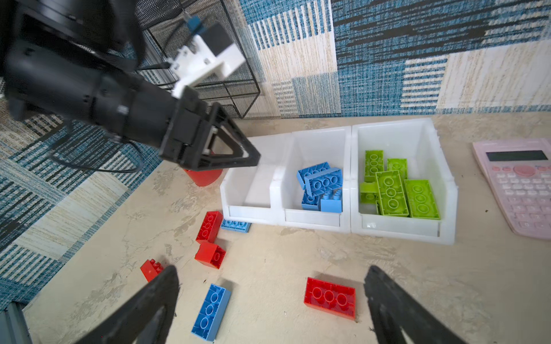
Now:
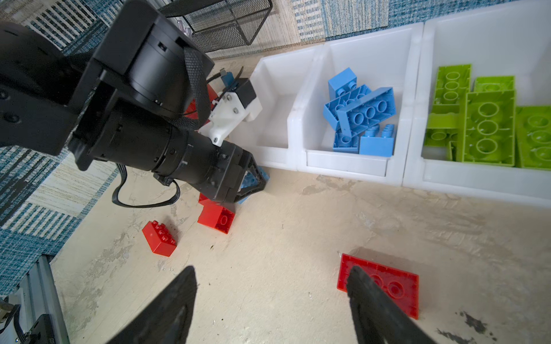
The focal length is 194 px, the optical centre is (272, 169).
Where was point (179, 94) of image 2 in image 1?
moved
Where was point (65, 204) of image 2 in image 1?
[50, 246]
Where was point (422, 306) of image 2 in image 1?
[359, 311]
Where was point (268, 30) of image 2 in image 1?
[256, 105]
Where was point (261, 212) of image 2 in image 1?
[247, 250]
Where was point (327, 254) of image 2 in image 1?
[298, 280]
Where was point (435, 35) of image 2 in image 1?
[358, 135]
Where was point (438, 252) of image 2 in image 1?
hidden
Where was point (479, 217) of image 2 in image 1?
[392, 249]
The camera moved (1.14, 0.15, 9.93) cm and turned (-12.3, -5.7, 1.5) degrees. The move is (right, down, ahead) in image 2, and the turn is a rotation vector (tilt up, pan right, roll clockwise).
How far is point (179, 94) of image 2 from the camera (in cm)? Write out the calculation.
Same point in image 1: it moved, so can't triangulate
Depth ≈ 15.5 cm
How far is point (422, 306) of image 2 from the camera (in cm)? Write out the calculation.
Same point in image 1: (359, 311)
Lens distortion: small, but non-square pixels can throw off triangulation
Depth ≈ 17.2 cm
